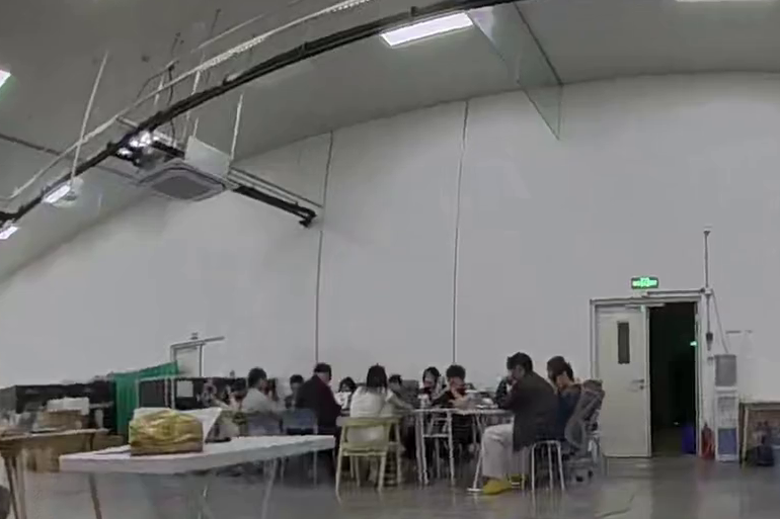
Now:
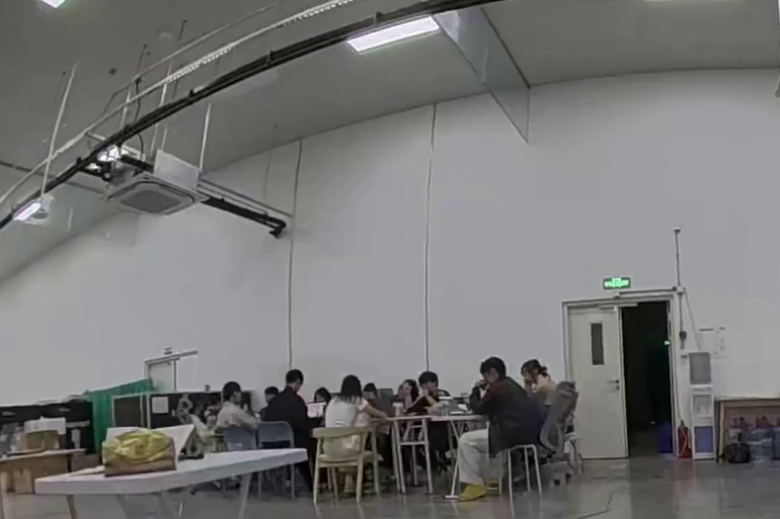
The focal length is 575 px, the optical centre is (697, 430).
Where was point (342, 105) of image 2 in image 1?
[375, 98]
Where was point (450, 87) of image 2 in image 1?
[483, 83]
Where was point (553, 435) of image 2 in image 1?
[577, 432]
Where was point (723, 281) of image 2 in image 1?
[751, 284]
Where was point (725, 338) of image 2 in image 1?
[752, 341]
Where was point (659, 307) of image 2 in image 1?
[687, 308]
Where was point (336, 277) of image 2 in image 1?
[365, 268]
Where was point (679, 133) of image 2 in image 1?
[710, 134]
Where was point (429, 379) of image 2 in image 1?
[455, 373]
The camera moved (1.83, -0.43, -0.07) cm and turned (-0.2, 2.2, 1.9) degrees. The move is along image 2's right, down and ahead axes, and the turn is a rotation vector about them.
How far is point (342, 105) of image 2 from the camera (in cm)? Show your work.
Same point in image 1: (375, 98)
Lens distortion: too large to triangulate
Depth by eye: about 642.4 cm
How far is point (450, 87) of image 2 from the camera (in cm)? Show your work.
Same point in image 1: (483, 83)
Lens distortion: too large to triangulate
Depth by eye: about 668.4 cm
